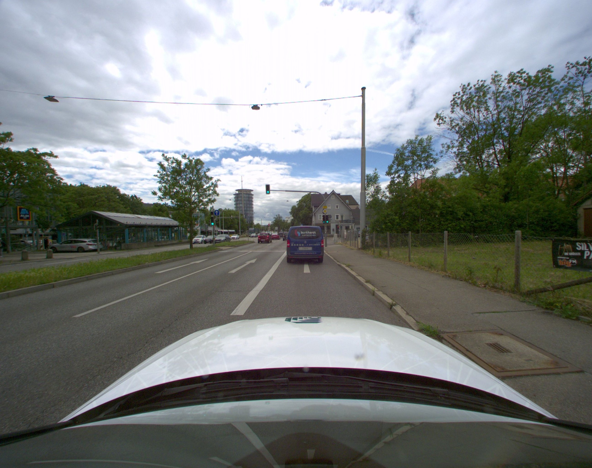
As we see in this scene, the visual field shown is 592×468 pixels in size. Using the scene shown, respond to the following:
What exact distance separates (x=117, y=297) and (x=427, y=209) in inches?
644

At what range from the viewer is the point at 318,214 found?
58.0m

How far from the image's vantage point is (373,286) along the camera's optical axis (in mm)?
5775

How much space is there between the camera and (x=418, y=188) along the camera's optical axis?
15.2 meters

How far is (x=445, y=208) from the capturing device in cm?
1476

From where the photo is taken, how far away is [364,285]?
630 cm

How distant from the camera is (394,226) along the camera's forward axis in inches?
606

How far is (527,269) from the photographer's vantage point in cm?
684

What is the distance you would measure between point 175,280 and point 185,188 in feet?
33.4

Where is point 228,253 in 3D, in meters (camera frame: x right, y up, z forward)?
(-5.51, -1.58, 17.14)

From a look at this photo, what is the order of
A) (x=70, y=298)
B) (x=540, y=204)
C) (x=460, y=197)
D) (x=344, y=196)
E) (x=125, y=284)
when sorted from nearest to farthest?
1. (x=70, y=298)
2. (x=125, y=284)
3. (x=460, y=197)
4. (x=540, y=204)
5. (x=344, y=196)

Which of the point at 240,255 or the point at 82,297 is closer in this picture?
the point at 82,297

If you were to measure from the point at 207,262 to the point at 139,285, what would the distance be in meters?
5.37

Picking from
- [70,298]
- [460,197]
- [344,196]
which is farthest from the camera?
[344,196]

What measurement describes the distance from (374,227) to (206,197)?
1306 cm

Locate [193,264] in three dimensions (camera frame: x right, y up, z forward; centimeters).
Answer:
(-546, -158, 1134)

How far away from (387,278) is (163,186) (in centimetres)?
1764

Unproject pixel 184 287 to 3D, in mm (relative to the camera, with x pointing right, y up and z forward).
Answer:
(-3326, -1546, 6359)

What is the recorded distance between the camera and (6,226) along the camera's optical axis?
27869 mm

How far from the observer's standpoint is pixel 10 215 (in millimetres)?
28106

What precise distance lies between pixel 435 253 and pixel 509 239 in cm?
821

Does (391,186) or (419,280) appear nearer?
(419,280)

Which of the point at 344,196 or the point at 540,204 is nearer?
the point at 540,204
